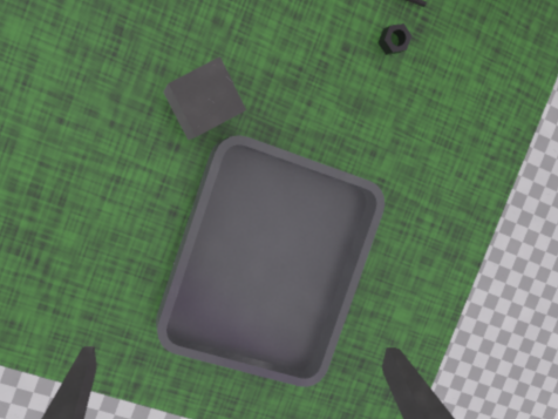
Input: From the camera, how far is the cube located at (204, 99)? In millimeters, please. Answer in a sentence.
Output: I'd estimate 302mm.
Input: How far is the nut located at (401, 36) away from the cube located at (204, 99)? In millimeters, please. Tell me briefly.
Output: Roughly 168mm in a straight line.
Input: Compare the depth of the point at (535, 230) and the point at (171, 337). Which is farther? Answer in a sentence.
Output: My answer is the point at (535, 230).
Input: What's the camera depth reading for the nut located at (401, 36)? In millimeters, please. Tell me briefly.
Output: Somewhere near 378mm.
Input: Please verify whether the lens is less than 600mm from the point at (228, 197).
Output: Yep
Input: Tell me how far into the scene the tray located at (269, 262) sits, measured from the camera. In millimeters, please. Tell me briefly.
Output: 364mm or so.
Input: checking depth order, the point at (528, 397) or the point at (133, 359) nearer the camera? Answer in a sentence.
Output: It looks like the point at (133, 359) is nearer.
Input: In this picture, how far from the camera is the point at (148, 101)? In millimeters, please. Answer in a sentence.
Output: I'd estimate 327mm.
